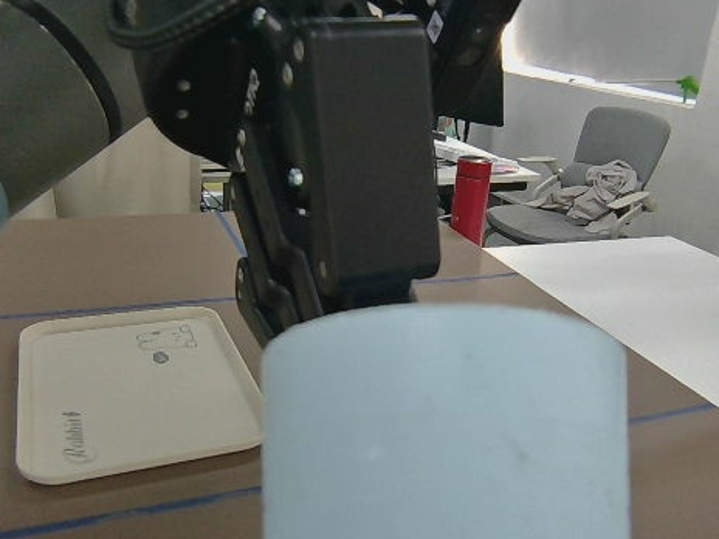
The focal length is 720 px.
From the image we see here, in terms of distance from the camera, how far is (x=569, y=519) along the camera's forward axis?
11.3cm

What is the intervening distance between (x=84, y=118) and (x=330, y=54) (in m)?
0.192

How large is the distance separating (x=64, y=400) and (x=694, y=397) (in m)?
0.668

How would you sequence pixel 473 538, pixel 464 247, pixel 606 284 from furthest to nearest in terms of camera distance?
pixel 606 284, pixel 464 247, pixel 473 538

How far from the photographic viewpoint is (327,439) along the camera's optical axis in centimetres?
11.9

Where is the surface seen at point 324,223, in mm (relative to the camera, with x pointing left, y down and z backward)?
(9, -12, -189)

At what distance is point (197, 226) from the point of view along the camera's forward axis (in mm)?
1236

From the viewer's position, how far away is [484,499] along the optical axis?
0.109m

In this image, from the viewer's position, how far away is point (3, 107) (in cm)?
31.5

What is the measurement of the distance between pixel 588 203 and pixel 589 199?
0.070 feet

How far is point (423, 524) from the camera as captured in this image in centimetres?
10.8

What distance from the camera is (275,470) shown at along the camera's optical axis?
5.17 inches

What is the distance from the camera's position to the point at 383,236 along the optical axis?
0.191 m

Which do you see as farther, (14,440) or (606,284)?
(606,284)

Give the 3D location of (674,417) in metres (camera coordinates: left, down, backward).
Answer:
(-0.333, 0.157, -0.747)

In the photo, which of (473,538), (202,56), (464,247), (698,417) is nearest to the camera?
(473,538)

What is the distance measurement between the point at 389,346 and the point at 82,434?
60.2cm

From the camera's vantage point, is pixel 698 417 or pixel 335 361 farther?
pixel 698 417

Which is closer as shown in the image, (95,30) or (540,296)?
(95,30)

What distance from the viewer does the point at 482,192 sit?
1316mm

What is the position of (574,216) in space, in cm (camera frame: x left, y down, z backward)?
(-89.2, -22.2, -297.0)

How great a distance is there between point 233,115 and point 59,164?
5.06 inches

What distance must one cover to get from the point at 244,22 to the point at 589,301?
3.873 ft
